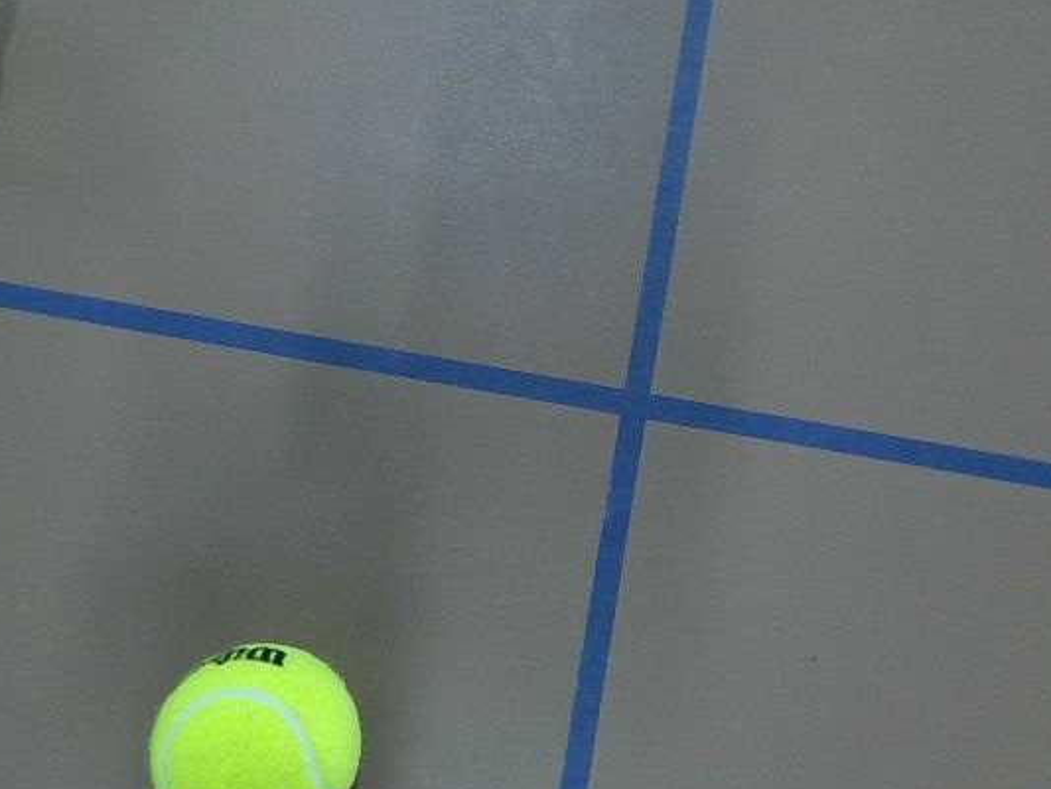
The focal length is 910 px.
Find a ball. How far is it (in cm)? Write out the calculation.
Pixel: (255, 748)
Edges: (150, 750), (359, 750)
Apparent size = 359 - 150 = 209 px
True size ≈ 6.7 cm
Depth = focal length · true size / apparent size = 910 · 6.7 / 209 = 29.2 cm
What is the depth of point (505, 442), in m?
0.353
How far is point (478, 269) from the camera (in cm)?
36.0
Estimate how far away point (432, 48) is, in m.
0.368
